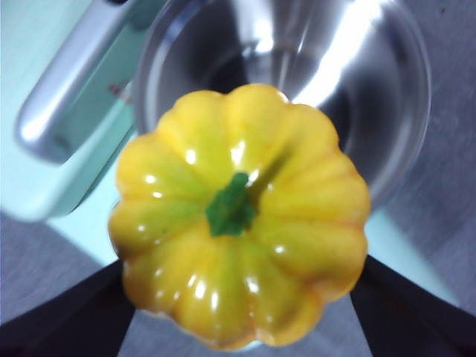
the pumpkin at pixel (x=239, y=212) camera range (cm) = 9
